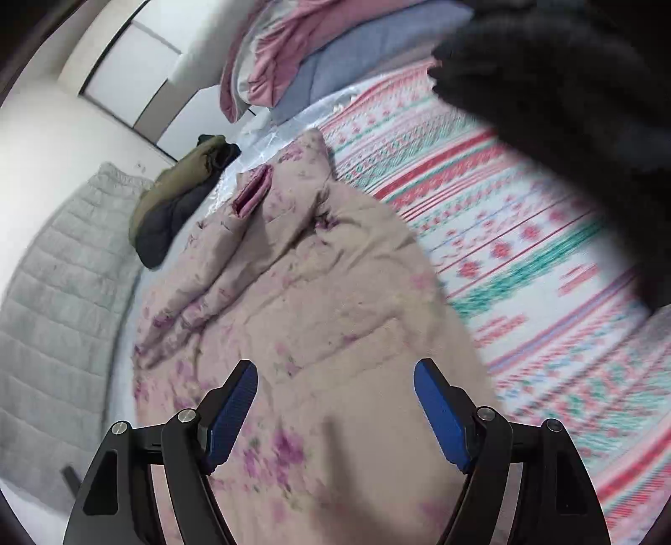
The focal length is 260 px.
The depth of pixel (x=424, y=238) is 8 inches.
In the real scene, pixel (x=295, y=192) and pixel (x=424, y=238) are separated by 6 inches, point to point.
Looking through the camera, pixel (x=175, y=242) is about 29 inches away.
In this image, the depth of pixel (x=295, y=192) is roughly 10 inches.
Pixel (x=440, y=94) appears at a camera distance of 10 inches.
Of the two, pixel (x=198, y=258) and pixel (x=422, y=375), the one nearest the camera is pixel (x=422, y=375).
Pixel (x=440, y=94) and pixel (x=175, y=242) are 33 inches apart.
